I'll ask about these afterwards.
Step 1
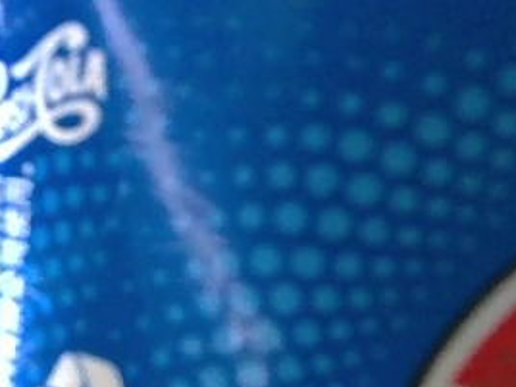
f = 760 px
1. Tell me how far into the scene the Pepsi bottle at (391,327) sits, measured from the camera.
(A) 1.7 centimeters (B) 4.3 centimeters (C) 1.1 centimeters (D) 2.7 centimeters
(B)
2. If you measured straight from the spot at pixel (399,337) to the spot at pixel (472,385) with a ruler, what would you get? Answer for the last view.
0.5 centimeters
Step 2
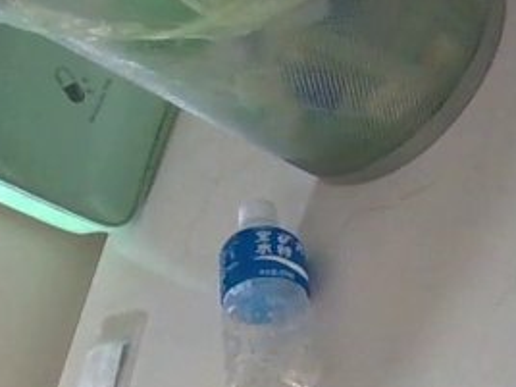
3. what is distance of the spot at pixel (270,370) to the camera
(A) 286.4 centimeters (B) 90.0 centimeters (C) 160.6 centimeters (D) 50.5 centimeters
(D)
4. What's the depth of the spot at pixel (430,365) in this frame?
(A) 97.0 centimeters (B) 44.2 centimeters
(B)
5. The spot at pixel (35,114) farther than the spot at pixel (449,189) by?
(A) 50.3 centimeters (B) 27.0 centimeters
(B)
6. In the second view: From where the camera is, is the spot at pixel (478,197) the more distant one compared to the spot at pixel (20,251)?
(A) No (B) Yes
(A)
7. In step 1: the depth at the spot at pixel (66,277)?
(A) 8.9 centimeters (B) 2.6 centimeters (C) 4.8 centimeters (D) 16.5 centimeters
(C)
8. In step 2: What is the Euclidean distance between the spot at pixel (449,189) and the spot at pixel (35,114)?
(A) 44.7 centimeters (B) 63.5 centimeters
(A)
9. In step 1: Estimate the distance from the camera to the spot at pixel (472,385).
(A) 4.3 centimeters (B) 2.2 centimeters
(A)
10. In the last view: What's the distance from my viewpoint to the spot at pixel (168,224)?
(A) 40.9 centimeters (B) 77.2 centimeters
(B)
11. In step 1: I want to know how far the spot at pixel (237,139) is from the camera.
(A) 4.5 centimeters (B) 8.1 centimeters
(A)
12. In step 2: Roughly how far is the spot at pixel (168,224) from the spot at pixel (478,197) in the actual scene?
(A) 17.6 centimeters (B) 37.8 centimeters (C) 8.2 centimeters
(B)
